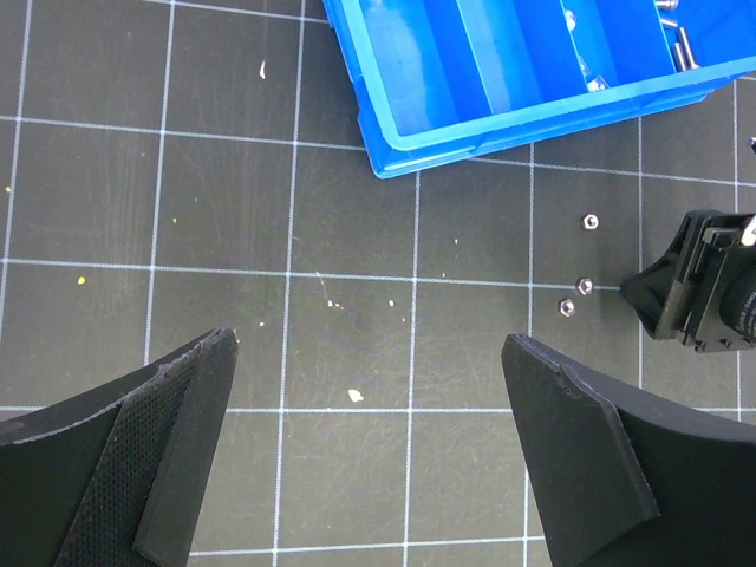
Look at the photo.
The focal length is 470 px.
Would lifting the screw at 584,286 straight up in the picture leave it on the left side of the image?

No

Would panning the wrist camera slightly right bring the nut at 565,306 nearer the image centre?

Yes

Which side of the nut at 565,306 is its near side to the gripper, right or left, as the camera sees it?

Left

